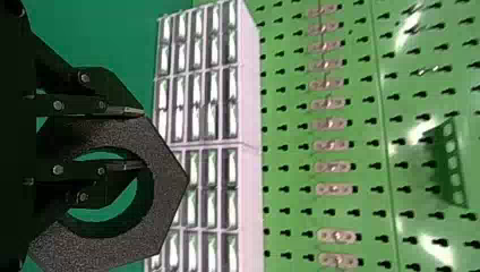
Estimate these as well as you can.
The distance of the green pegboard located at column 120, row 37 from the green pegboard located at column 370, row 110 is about 553 millimeters.
